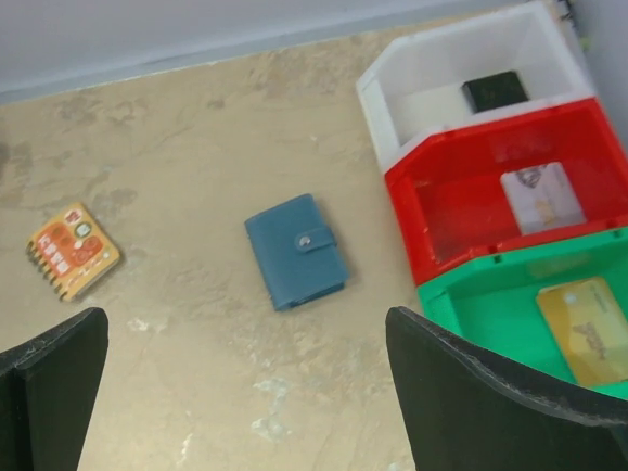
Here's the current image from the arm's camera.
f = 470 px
Which one is physically more compact, the orange notebook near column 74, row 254 or the red bin near column 457, row 219? Return JSON.
Answer:
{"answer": "orange notebook"}
In the photo, is the red bin near column 457, row 219 further right or further left than the orange notebook? Return JSON.
Answer:
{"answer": "right"}
Given that the orange notebook won't move, must the white bin near column 504, row 40 go left or right to reach it? Return JSON.
Answer:
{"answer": "left"}
Picture-wise, does getting the white bin near column 504, row 40 to the orange notebook require moving it down or up? Return JSON.
Answer:
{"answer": "down"}
If someone slid the red bin near column 457, row 219 over to the white bin near column 504, row 40, would it travel up or down in the frame? Return JSON.
Answer:
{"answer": "up"}
